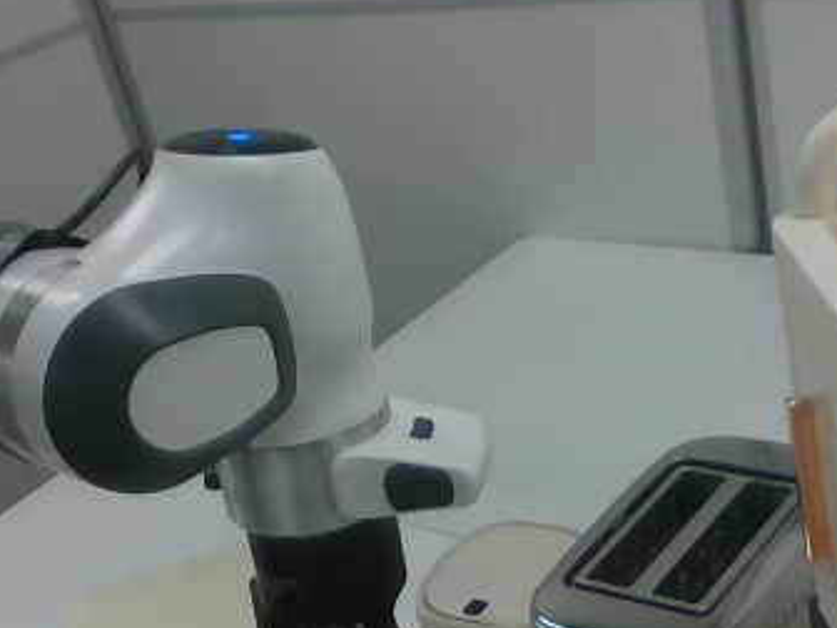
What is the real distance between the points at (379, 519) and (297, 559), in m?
0.045
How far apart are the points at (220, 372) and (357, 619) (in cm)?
16.7
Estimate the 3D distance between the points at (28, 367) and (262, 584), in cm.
18.5
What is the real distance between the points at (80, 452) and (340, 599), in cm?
16.8
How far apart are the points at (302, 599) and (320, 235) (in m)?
0.179
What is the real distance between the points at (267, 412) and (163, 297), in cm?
7.0
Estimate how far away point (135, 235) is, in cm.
62.1
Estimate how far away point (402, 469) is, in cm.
69.6
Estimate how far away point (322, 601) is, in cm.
72.9
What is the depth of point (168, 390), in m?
0.605
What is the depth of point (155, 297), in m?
0.605
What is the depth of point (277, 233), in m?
0.640
